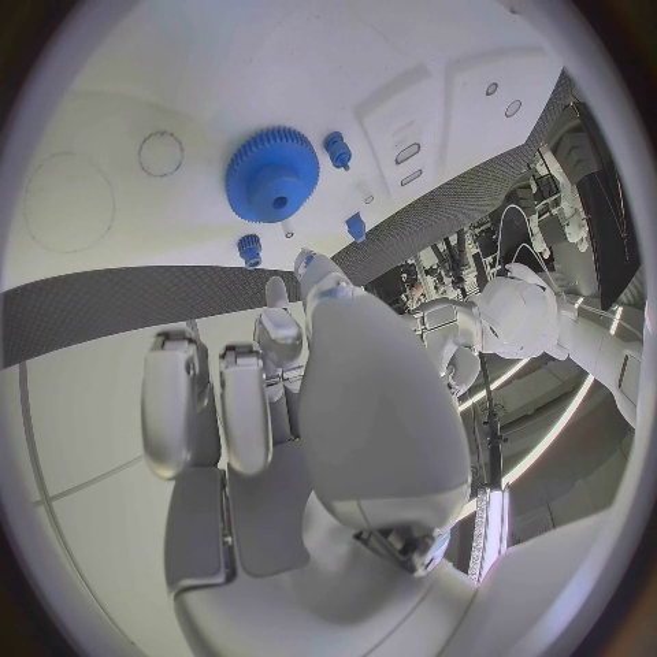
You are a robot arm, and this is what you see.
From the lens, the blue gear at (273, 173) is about 89mm away.
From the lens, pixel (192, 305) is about 220mm away.
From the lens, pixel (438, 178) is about 173mm away.
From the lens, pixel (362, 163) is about 129mm away.
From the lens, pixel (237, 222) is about 134mm away.
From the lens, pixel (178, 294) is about 182mm away.
